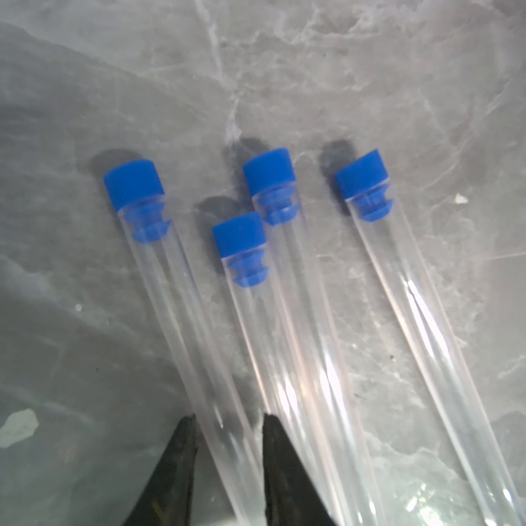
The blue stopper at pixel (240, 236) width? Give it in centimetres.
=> 1.4 cm or so.
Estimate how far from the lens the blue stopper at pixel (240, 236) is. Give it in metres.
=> Depth: 0.090 m.
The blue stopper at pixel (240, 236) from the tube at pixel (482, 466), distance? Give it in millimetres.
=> It comes to 138 mm.
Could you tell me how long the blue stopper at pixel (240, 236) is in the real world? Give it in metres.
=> It's 0.021 m long.
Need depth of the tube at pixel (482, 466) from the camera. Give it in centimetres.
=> The tube at pixel (482, 466) sits about 12.3 cm away.
